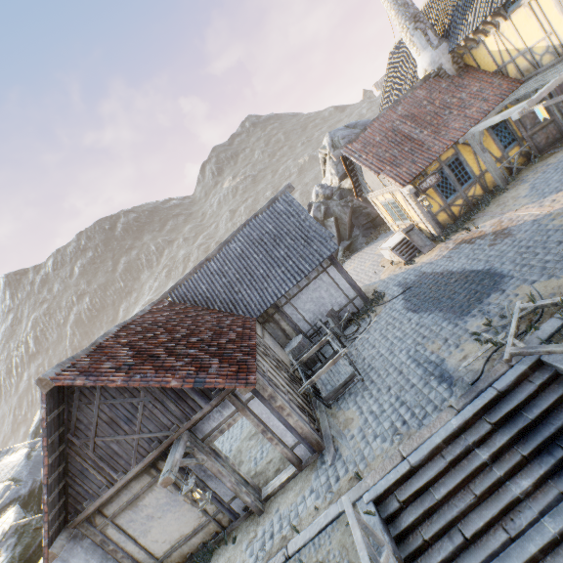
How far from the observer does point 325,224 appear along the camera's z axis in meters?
22.6

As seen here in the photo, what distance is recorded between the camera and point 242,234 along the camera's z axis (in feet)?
45.3

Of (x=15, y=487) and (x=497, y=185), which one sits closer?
(x=497, y=185)

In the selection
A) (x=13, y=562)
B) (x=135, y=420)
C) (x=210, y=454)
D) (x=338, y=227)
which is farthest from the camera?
(x=338, y=227)

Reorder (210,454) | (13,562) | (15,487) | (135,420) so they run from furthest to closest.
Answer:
(15,487) > (13,562) > (210,454) > (135,420)

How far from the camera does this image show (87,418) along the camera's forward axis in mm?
7376

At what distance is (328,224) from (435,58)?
11029 millimetres

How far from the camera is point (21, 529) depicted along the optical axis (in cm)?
1085

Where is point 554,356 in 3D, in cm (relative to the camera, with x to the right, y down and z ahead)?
(521, 142, 586)

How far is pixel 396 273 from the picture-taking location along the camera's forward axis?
14.0 m

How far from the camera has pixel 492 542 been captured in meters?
5.16

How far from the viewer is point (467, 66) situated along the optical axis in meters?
13.8

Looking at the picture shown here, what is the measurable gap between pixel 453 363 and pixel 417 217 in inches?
318

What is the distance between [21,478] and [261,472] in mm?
14277

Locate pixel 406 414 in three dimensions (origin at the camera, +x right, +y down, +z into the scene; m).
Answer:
(2.91, 3.10, 7.28)

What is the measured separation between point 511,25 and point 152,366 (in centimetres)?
1682

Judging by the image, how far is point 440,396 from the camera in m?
7.01

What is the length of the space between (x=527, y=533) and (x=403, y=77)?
2112 centimetres

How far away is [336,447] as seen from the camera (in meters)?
8.06

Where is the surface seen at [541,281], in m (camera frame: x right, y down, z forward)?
(6.39, 0.01, 7.53)

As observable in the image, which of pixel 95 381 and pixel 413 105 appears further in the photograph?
pixel 413 105

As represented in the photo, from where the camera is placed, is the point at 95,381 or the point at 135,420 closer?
the point at 95,381

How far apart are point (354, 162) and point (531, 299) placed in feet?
34.7
